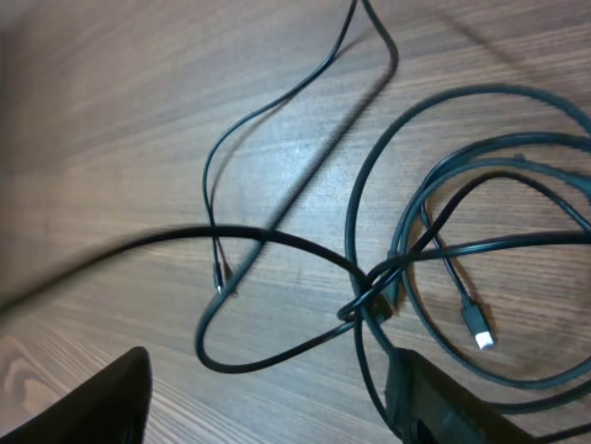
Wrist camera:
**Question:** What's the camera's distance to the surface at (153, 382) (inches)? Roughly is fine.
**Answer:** Estimated at 16 in.

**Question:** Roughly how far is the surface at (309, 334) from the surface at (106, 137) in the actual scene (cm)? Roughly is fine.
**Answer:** Straight line: 36 cm.

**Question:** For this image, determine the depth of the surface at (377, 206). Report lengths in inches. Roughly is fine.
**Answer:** Around 10 in.

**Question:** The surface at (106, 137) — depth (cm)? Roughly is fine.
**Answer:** Estimated at 48 cm.

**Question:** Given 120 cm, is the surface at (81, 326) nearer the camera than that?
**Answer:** yes

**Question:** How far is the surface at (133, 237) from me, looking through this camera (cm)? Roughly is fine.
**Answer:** It's 43 cm away.

